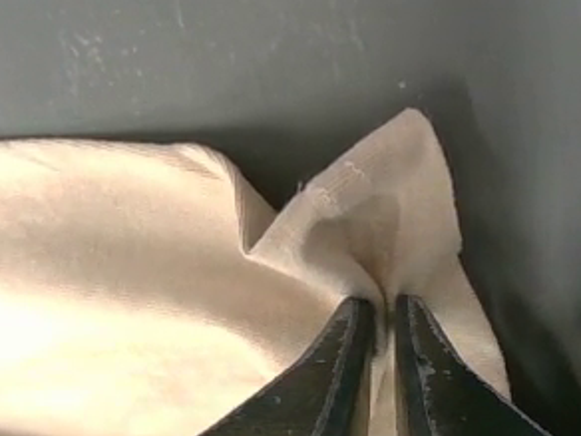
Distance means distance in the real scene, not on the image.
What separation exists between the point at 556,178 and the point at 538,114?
0.52 inches

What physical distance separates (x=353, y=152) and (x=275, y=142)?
1.7cm

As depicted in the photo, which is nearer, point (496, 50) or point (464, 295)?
point (496, 50)

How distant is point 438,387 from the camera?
0.096 meters

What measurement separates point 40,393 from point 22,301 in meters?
0.032

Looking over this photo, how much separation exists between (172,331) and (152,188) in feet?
0.116

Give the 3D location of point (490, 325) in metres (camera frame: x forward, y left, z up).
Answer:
(0.159, -0.042, -0.022)

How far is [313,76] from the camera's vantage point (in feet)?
0.467

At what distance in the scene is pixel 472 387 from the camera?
9.6cm

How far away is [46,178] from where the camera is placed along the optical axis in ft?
0.570

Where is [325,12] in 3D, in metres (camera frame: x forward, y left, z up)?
(0.136, -0.006, 0.036)

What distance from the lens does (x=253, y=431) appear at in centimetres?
8.5

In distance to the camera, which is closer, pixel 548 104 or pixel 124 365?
pixel 548 104

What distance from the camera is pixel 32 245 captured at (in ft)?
0.601

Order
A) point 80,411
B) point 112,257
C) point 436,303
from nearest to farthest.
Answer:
point 436,303, point 112,257, point 80,411

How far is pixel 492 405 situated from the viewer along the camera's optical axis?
0.090 metres

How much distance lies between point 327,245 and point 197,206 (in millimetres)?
31

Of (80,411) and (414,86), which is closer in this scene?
(414,86)

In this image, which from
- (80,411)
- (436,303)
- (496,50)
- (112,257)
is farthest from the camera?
(80,411)

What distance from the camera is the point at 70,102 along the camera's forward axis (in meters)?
0.161

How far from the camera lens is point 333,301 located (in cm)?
16.3

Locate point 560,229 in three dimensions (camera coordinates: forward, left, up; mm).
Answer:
(143, -51, -2)

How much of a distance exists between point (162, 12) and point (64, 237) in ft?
0.198
